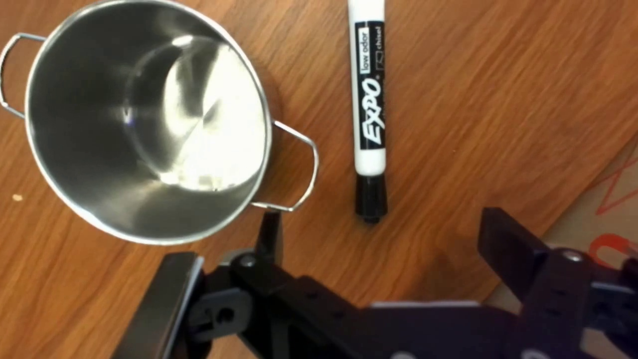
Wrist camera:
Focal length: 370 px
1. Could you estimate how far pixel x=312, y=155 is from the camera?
21.2 centimeters
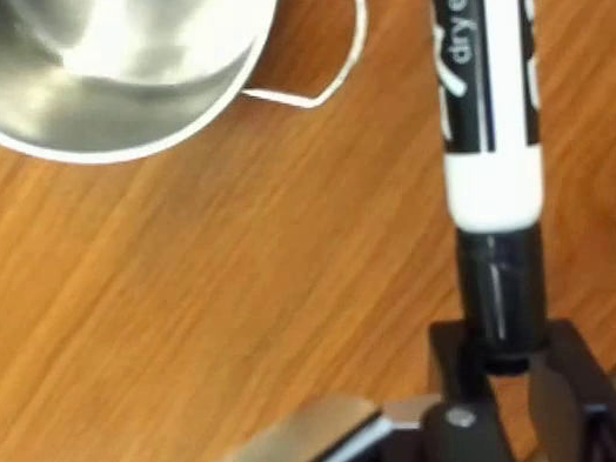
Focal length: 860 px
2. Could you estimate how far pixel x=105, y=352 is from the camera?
30.0 centimeters
